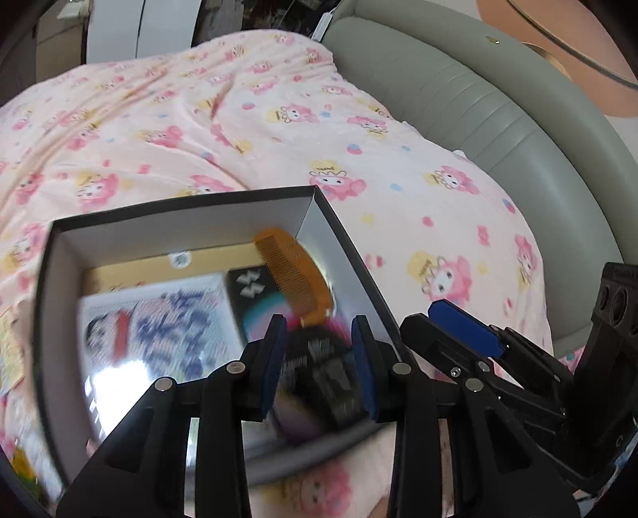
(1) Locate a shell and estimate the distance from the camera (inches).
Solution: Not in the image.
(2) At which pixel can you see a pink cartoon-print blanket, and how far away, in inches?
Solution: (419, 223), 12 in
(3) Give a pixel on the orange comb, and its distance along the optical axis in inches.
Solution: (293, 275), 10 in
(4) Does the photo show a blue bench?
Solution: No.
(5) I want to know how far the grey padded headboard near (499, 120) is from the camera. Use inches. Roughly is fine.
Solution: 16
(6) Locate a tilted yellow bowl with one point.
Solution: No tilted yellow bowl in this image.
